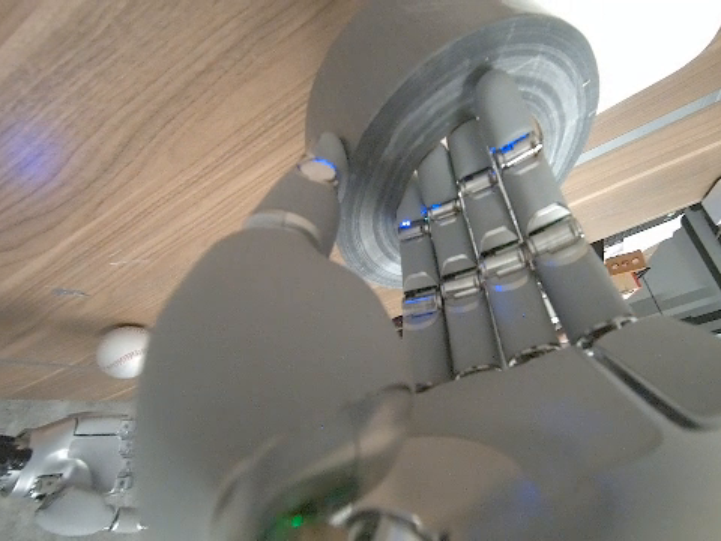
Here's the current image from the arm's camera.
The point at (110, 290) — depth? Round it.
46 cm
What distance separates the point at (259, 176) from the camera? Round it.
33 cm
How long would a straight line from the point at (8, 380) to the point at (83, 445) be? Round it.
39 cm
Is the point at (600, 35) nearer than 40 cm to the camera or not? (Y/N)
Y
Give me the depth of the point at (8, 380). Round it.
66 cm
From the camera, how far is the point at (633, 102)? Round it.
31 cm
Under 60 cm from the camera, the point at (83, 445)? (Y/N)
Y
